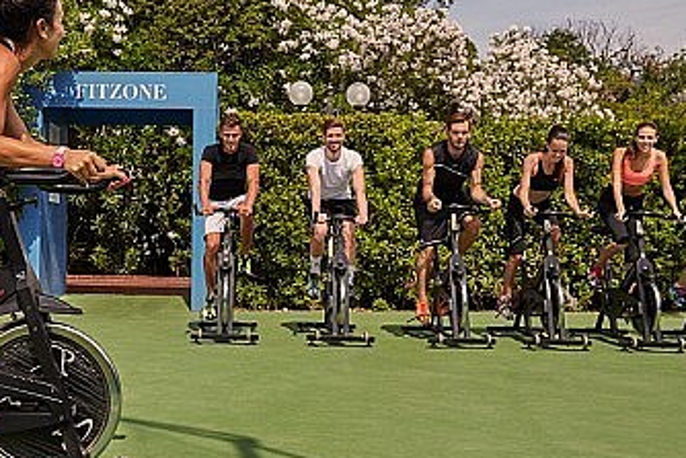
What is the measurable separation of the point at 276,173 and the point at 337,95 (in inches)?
346

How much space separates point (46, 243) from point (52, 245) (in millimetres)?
329

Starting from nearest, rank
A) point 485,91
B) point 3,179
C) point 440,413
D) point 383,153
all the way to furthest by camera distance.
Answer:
point 3,179, point 440,413, point 383,153, point 485,91

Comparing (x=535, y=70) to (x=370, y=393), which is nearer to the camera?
(x=370, y=393)

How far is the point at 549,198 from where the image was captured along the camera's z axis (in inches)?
400

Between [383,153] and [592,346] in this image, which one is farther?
[383,153]

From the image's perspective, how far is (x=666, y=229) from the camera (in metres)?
12.7

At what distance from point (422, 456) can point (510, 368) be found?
3142 mm

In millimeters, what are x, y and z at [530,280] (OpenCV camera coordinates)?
(1592, 440, 10015)

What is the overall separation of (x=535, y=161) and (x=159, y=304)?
15.9ft

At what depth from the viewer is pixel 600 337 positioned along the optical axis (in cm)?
1006

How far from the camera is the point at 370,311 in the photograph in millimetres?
12468

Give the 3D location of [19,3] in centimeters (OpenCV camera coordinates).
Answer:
(-107, -75, 373)

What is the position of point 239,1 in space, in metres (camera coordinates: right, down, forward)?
(-1.87, -4.10, 20.70)

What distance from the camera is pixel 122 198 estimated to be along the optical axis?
16.9 metres

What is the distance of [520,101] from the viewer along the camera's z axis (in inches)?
861

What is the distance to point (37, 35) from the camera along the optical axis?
3.81 metres

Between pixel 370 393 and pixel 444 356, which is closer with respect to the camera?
pixel 370 393

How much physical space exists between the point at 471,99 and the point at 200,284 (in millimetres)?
10140

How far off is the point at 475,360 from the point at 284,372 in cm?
161

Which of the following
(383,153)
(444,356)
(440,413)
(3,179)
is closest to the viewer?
(3,179)

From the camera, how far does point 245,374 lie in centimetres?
716

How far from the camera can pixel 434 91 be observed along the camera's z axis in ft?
70.6
